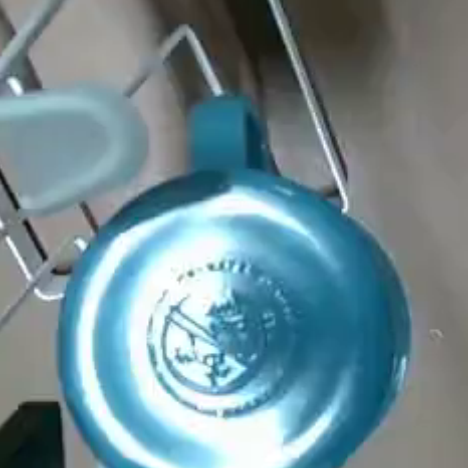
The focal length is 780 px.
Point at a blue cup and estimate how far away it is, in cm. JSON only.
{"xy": [236, 324], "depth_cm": 14.8}
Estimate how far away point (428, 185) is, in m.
0.307
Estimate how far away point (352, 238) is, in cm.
15.2
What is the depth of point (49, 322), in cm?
33.3
